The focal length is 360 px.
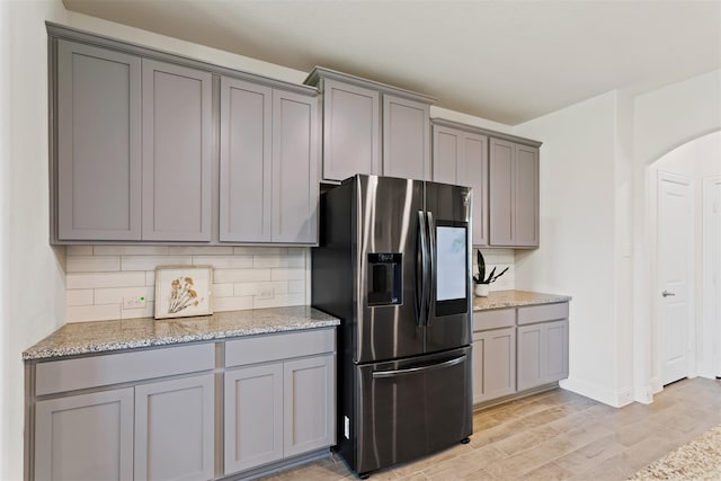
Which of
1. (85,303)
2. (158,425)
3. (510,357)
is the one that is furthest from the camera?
(510,357)

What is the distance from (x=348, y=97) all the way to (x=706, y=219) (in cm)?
409

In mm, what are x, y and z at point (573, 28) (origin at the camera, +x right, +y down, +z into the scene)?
(1369, -1358, 2334)

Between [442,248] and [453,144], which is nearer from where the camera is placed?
[442,248]

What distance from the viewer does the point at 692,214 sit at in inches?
154

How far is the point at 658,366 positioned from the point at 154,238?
448 cm

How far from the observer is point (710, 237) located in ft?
12.8

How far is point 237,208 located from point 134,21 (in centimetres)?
135

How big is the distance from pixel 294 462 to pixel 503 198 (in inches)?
114

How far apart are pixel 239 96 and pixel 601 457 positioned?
11.0 ft

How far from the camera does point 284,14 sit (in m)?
2.20

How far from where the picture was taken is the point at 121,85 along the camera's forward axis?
204cm

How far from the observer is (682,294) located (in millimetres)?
3846

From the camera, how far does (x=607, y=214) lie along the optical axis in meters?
3.24

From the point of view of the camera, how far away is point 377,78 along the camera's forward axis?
9.94 feet

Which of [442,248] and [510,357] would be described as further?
[510,357]

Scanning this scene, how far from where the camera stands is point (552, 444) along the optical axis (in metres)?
2.56

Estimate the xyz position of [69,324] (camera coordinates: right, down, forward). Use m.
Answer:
(-1.71, 0.50, 2.14)

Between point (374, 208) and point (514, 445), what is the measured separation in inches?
76.4

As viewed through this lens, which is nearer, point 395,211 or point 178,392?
point 178,392

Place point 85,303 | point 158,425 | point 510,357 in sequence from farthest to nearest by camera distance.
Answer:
1. point 510,357
2. point 85,303
3. point 158,425

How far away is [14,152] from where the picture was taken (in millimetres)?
1422

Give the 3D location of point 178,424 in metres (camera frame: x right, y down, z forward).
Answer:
(-0.95, 0.96, 1.91)
